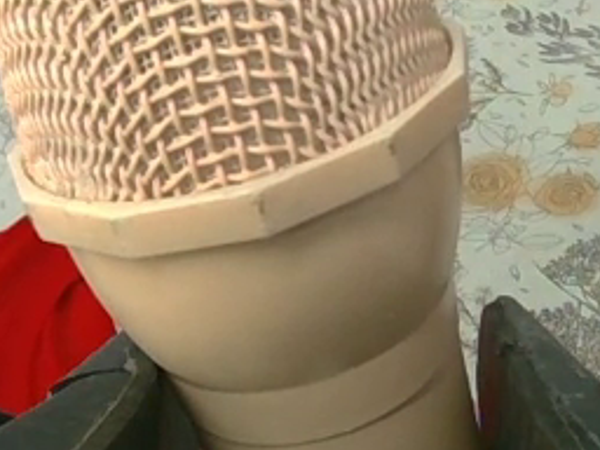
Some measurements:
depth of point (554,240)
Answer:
approx. 18.6 inches
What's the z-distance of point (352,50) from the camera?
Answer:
approx. 3.7 inches
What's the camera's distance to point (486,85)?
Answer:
approx. 21.8 inches
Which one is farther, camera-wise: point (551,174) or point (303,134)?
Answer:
point (551,174)
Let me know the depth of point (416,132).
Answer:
approx. 3.8 inches
